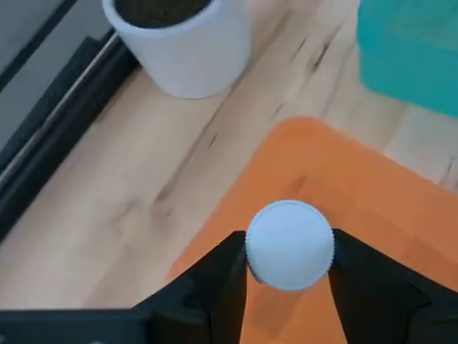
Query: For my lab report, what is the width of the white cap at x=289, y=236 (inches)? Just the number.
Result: 1.0
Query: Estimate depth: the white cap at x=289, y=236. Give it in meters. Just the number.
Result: 0.093
